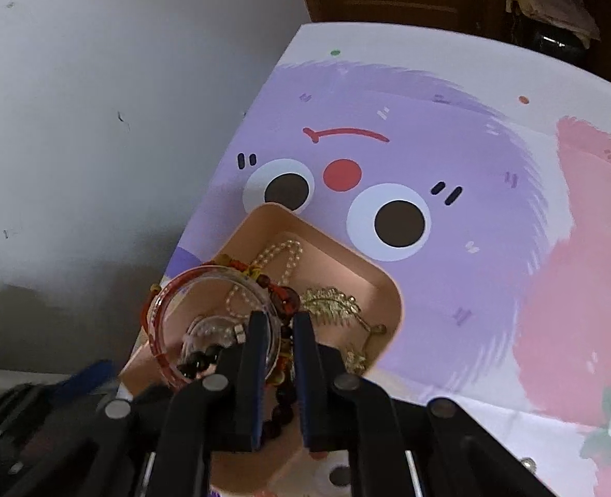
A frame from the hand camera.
From the camera, how far is the bench at x=485, y=139?
Answer: 24.8 centimeters
Please estimate how far the bench at x=485, y=139 lies from the point at x=88, y=320.
Answer: 88.0 centimeters
From the point at x=227, y=464, how far is the point at x=486, y=126?
Answer: 35.7 centimeters
What depth does the camera see the point at x=227, y=464 at?
Answer: 18.1 centimeters
